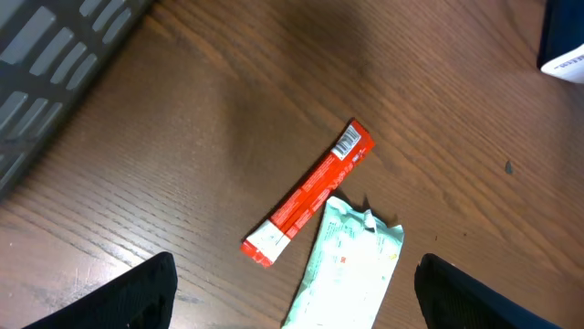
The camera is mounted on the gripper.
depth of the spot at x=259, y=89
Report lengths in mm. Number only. 262
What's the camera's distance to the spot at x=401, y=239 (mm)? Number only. 273
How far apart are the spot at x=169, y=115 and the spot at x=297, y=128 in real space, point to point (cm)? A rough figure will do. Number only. 11
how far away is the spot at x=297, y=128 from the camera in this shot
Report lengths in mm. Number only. 271
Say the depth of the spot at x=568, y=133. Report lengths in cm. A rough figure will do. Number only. 37
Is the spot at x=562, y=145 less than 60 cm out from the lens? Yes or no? Yes.
